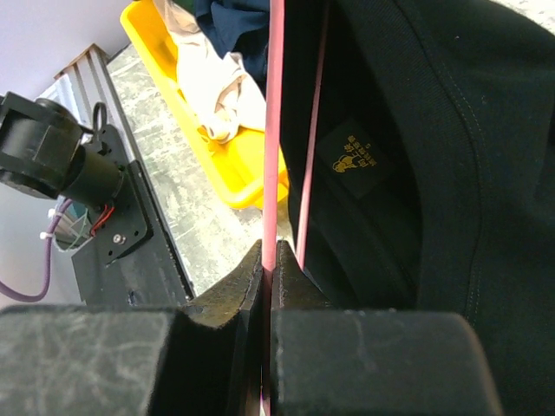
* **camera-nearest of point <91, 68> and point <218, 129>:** point <218, 129>
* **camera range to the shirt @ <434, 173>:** 16 cm
